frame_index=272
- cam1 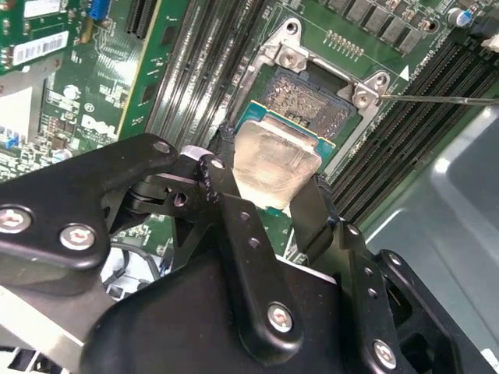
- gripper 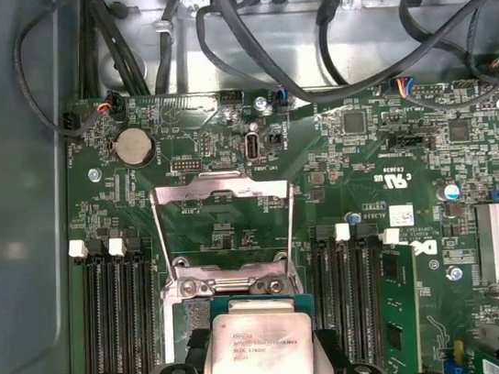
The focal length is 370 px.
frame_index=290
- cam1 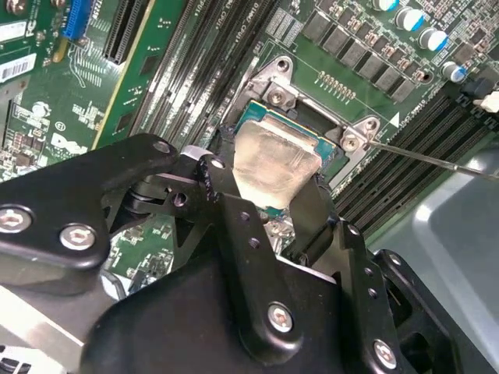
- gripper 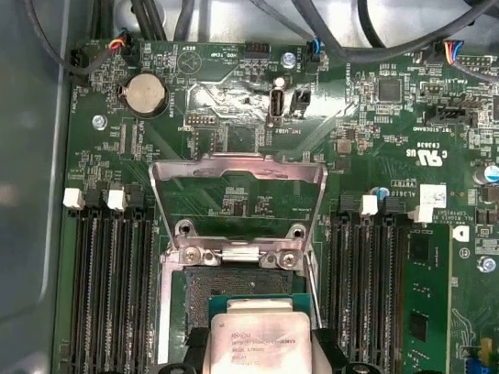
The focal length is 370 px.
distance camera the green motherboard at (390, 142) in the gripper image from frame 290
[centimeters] about 18.4 cm
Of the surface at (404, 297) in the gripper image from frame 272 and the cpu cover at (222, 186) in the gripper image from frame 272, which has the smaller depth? the surface at (404, 297) in the gripper image from frame 272
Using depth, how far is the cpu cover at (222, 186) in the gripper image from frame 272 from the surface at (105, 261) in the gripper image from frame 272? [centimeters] about 7.4 cm
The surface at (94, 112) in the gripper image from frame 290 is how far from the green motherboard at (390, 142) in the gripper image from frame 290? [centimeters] about 15.1 cm
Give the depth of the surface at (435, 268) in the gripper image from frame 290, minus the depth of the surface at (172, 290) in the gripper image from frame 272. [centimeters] -4.2 cm
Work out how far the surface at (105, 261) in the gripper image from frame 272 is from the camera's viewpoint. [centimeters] about 19.1 cm
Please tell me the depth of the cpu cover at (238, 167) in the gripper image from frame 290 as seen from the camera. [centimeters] about 18.2 cm
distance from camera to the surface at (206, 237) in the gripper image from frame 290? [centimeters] about 17.7 cm
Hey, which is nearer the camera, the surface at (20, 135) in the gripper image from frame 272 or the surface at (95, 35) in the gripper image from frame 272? the surface at (20, 135) in the gripper image from frame 272
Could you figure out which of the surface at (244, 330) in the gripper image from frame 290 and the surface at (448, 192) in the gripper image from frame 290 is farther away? the surface at (448, 192) in the gripper image from frame 290
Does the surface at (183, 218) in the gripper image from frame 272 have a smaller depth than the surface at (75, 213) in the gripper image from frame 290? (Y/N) N
